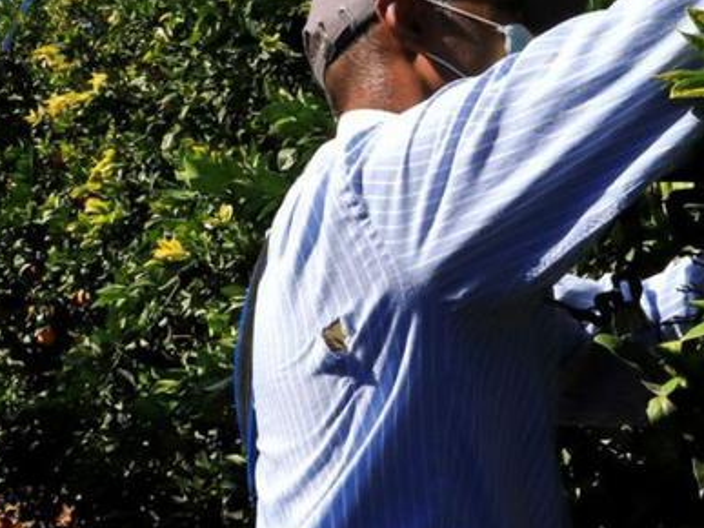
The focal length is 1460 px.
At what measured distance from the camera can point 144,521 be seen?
634cm

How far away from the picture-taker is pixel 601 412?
1.96 m

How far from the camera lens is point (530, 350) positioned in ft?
6.04

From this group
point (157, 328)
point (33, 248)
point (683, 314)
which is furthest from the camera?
point (33, 248)

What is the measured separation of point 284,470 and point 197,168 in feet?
3.03

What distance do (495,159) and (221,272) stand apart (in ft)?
7.79

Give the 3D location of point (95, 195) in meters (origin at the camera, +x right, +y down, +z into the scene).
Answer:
(-0.95, -0.26, 5.47)

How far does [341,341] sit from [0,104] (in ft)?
21.9

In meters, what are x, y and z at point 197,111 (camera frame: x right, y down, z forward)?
(-0.49, -0.49, 4.69)

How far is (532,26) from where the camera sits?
2.15 metres

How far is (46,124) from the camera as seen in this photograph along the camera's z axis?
7.11 meters

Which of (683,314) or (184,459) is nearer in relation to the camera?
(683,314)

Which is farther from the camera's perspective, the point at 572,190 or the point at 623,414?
the point at 623,414

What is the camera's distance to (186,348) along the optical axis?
475 cm

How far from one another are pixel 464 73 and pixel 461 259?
505mm

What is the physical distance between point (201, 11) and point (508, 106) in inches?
108

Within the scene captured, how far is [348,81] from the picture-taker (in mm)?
2117

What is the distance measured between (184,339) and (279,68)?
52.5 inches

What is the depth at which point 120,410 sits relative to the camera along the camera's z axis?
559 centimetres

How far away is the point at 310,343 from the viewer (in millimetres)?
1831

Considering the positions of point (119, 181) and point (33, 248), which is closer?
point (119, 181)

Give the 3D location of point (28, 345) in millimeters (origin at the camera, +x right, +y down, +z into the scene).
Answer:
(-1528, 378, 7054)

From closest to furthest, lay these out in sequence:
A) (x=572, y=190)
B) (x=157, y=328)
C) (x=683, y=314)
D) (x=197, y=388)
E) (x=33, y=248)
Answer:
(x=572, y=190), (x=683, y=314), (x=197, y=388), (x=157, y=328), (x=33, y=248)
